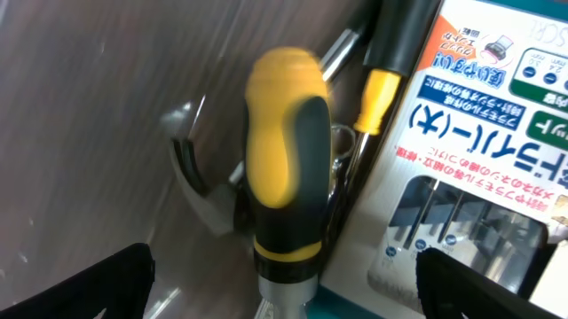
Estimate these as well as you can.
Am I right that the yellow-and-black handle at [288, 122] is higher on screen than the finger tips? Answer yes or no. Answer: yes
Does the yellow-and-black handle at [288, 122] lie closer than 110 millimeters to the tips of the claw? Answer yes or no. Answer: yes
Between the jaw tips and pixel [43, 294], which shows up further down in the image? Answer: pixel [43, 294]
